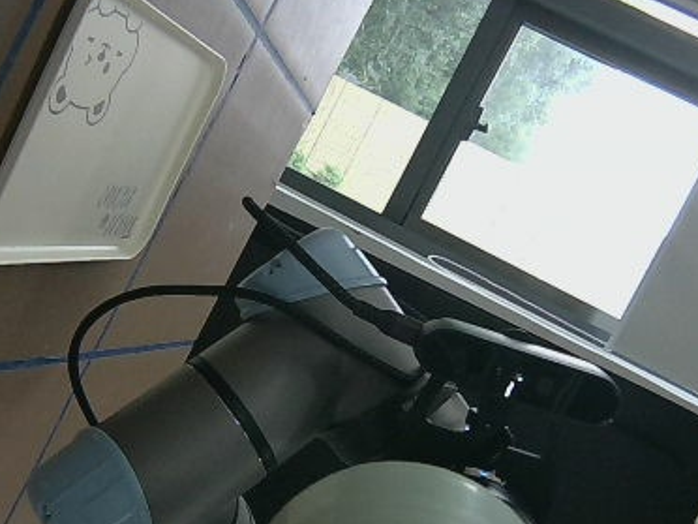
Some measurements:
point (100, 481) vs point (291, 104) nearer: point (100, 481)
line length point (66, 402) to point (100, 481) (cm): 53.2
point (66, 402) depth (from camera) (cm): 94.5
